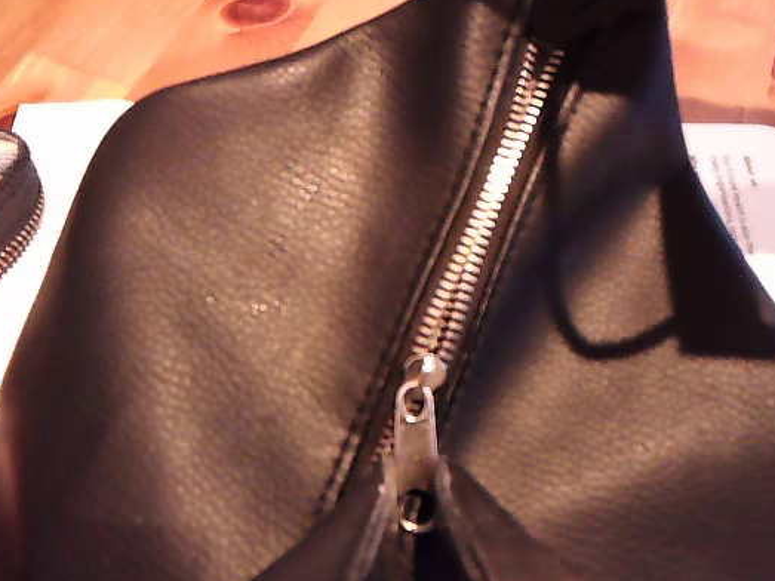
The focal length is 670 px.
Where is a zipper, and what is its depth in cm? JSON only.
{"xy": [449, 310], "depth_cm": 13.4}
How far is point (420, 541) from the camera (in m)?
0.118
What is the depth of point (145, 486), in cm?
12.6
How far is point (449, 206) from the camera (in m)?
0.138
